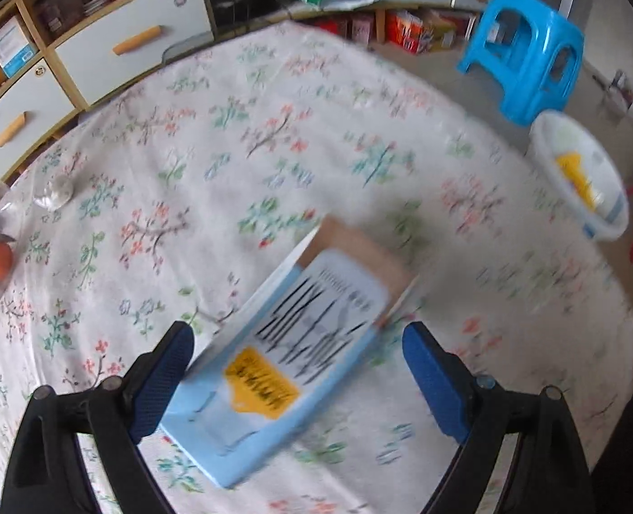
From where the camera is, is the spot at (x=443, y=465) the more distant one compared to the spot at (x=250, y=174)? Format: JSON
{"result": false}
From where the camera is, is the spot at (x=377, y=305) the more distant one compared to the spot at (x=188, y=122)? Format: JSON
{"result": false}
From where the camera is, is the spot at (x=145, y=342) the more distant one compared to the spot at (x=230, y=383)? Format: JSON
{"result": true}
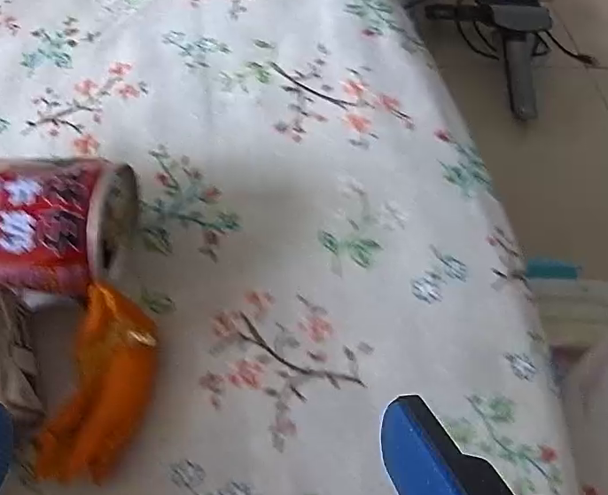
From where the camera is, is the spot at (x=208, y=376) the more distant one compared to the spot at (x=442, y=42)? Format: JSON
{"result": false}
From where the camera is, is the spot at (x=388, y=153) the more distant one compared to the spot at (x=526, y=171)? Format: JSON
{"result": false}
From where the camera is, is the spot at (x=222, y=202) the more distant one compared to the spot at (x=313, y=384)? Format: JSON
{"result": true}
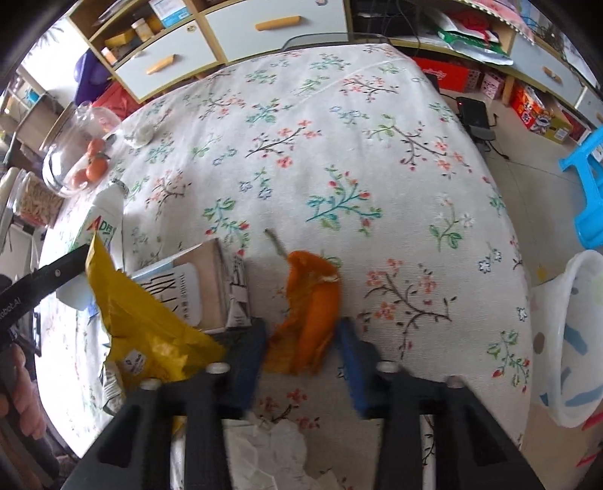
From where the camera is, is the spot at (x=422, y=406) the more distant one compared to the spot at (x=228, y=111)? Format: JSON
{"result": false}
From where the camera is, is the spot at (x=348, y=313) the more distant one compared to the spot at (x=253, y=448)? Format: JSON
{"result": true}
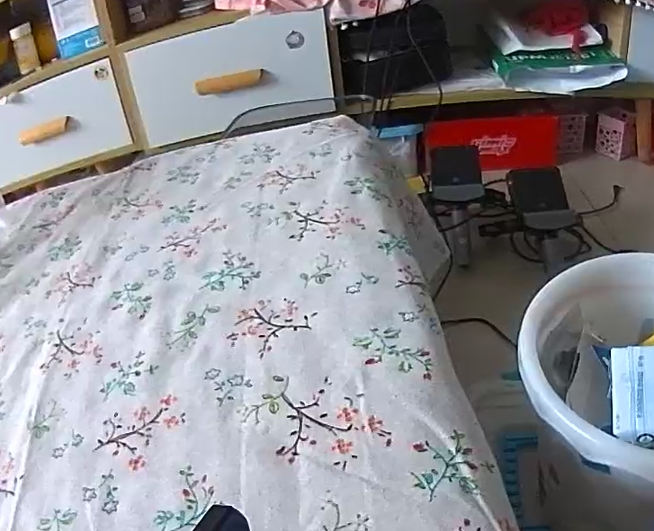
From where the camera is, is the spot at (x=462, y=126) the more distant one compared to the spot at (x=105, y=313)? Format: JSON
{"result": true}
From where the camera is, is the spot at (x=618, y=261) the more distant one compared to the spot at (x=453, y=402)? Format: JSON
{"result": true}
